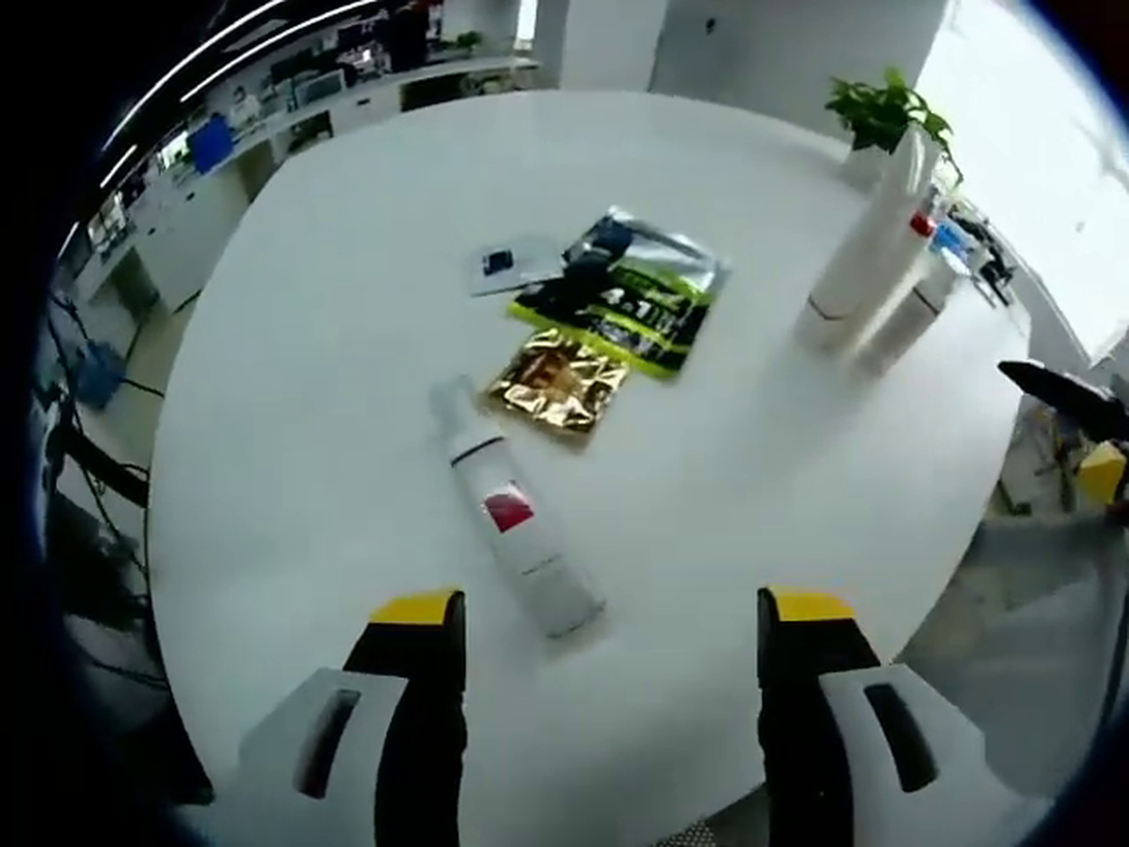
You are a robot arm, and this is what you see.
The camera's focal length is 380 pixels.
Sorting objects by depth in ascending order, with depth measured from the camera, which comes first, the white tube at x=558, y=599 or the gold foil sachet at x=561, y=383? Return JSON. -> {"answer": "the white tube"}
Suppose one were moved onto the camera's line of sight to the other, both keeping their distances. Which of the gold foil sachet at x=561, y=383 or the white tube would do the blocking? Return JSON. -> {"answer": "the white tube"}
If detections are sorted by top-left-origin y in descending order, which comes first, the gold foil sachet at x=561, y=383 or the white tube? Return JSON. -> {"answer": "the white tube"}
